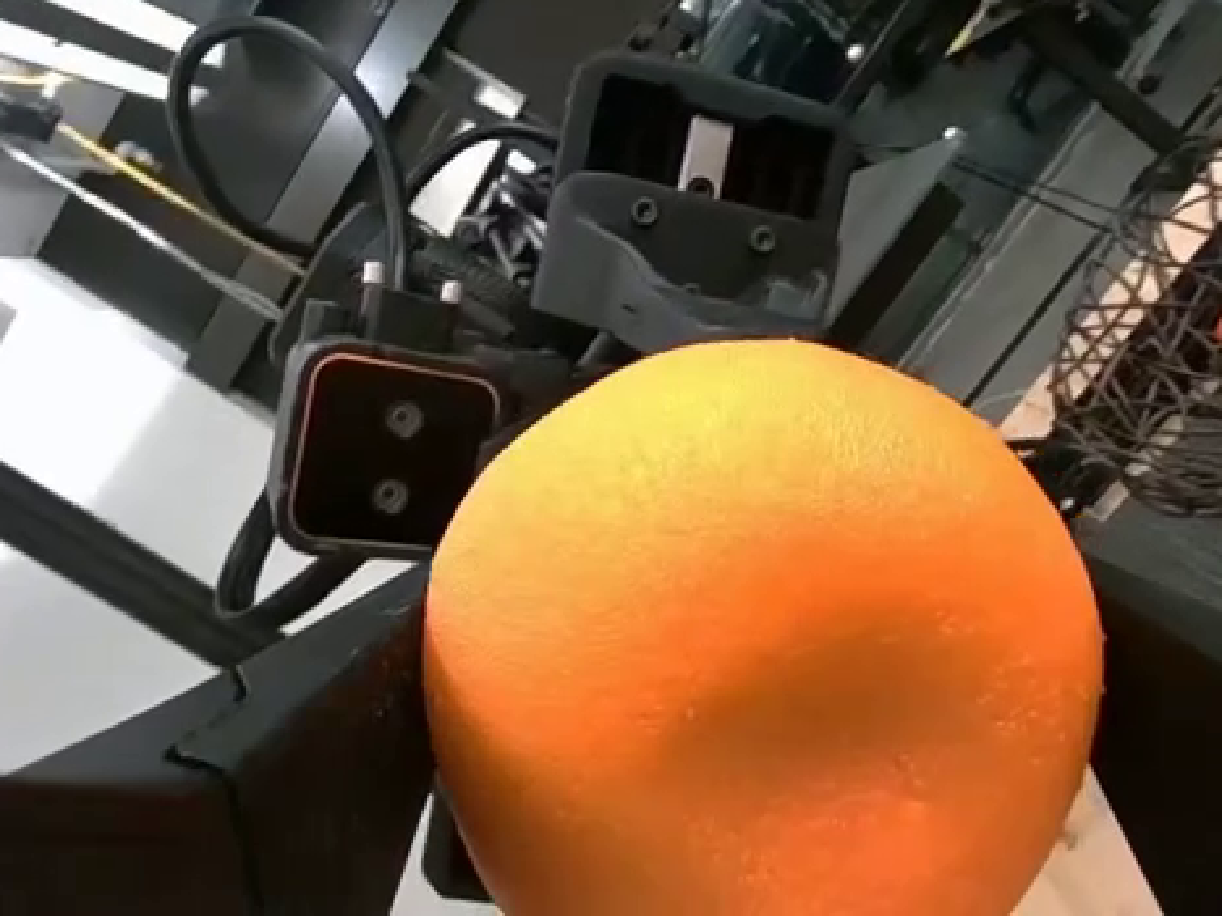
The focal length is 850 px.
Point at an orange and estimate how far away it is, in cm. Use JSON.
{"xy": [762, 616], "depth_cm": 8.2}
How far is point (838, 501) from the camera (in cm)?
8.4
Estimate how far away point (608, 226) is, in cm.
19.0
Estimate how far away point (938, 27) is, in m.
3.31
